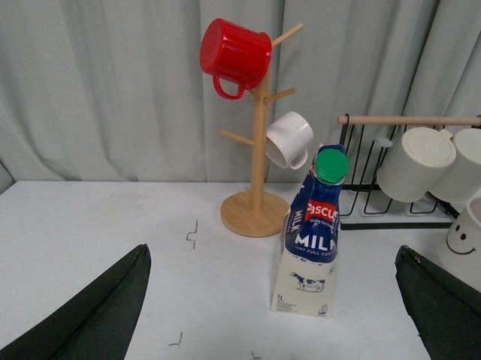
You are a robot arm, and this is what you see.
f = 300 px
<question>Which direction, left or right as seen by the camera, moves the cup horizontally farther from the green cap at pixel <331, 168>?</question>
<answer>left</answer>
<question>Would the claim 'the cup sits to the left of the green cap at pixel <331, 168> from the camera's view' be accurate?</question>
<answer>yes</answer>
